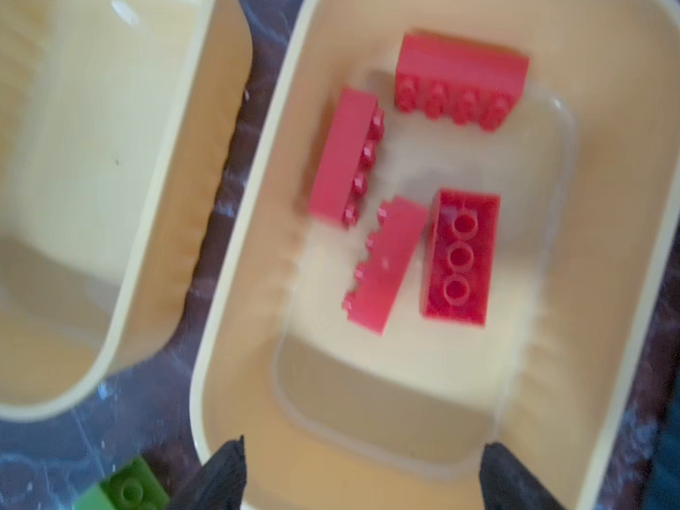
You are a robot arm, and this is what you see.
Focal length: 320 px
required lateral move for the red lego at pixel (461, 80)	right
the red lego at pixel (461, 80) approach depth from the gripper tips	121 mm
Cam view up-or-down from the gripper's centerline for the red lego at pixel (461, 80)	up
